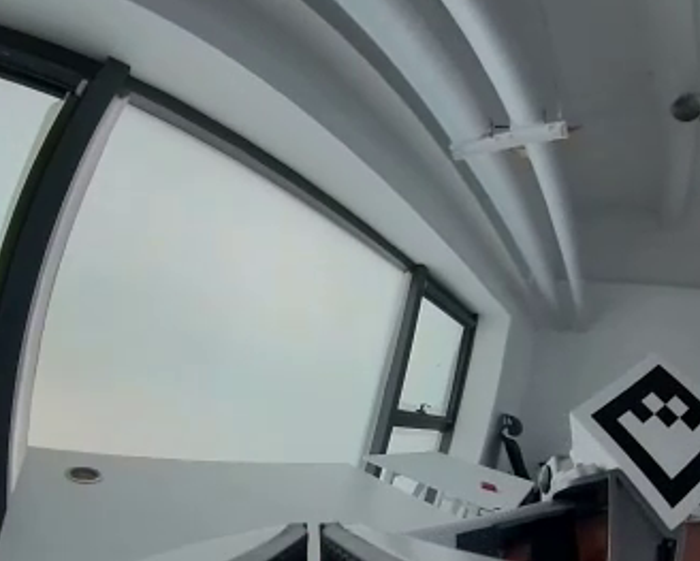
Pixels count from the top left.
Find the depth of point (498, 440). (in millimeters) about 2033mm
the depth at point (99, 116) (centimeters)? about 70cm
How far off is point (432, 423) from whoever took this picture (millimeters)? about 1803mm
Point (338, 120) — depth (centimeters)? about 96cm
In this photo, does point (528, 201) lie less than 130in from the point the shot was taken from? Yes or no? yes
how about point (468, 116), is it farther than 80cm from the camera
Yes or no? yes
